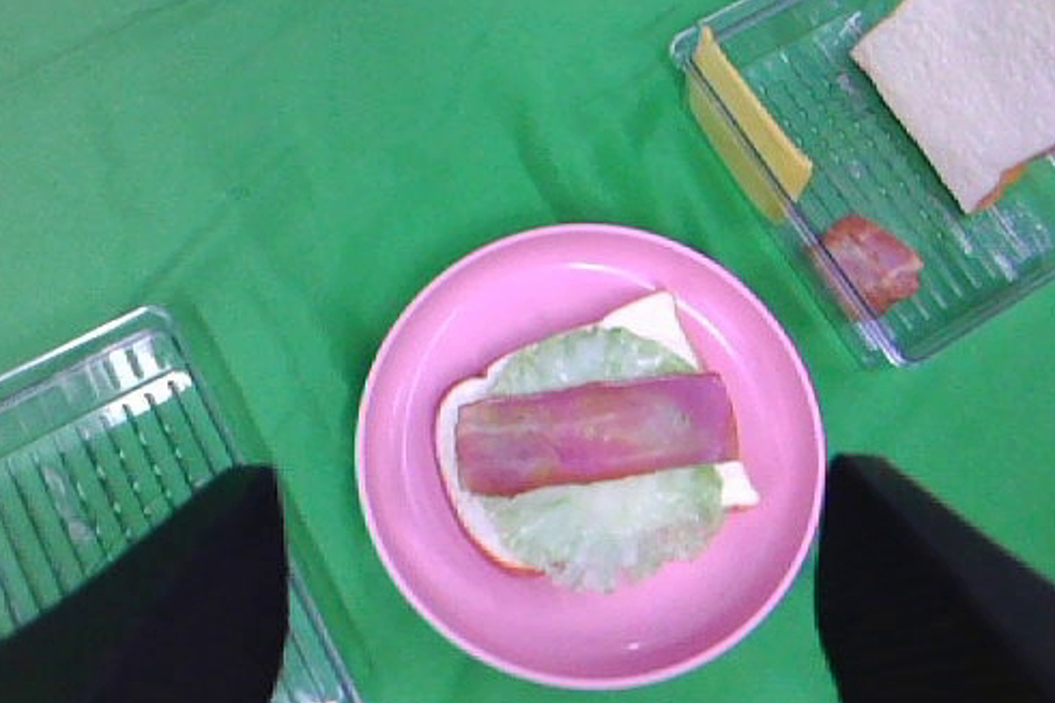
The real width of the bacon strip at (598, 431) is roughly 0.043 m.
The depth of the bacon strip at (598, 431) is 0.475 m.
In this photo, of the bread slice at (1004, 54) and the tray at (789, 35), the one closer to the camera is the bread slice.
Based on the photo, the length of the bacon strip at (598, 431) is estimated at 0.126 m.
